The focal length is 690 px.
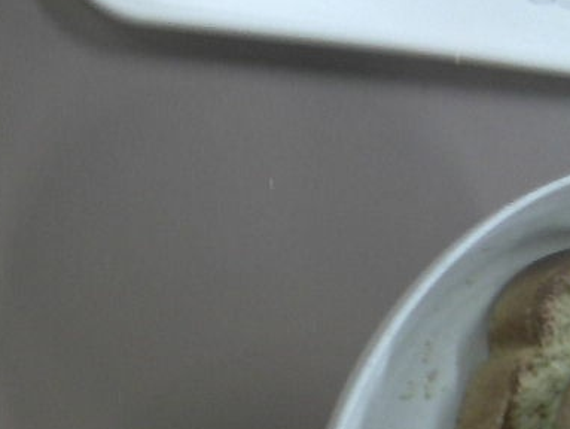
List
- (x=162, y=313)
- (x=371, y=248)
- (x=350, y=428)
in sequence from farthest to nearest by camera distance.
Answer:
(x=371, y=248)
(x=162, y=313)
(x=350, y=428)

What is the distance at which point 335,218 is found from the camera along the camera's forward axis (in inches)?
11.49

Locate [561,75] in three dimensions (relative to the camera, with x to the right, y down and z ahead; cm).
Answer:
(13.4, -6.7, 34.3)

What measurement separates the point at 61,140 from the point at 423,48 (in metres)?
0.163

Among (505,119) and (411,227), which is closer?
(411,227)

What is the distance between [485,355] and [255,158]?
129 mm

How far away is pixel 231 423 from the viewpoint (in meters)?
0.267

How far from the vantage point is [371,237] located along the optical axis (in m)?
0.297

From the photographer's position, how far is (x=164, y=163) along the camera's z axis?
26.8cm

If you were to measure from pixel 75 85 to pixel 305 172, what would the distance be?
9.8 cm

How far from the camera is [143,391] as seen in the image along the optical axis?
0.256m

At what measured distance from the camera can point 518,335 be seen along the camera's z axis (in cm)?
18.2

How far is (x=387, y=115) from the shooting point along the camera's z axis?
30.7cm

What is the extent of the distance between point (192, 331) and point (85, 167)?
0.074 m

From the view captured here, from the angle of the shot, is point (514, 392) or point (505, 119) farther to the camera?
point (505, 119)

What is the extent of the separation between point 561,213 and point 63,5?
0.191 metres

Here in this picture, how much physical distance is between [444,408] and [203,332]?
11.2 centimetres

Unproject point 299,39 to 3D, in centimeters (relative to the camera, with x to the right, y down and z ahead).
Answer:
(0.6, -7.4, 29.5)

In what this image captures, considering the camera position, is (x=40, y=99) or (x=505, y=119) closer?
(x=40, y=99)

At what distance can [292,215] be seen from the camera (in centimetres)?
28.5

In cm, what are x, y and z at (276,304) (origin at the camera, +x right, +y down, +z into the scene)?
(-0.4, 3.6, 27.8)

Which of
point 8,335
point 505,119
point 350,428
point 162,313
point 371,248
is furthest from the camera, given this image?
point 505,119

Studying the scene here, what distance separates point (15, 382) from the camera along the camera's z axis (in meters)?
0.241
